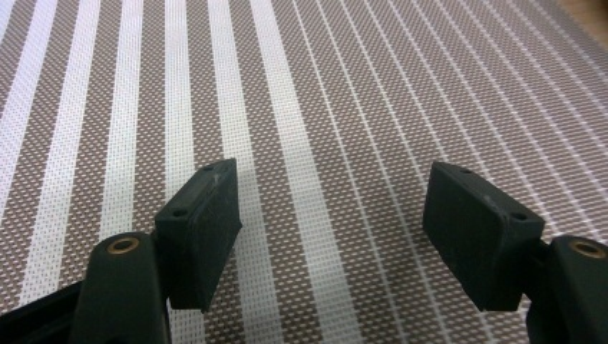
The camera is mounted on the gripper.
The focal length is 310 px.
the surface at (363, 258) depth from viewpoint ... 4.1 inches.
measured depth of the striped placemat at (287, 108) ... 5.2 inches.
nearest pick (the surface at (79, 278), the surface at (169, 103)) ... The surface at (79, 278).
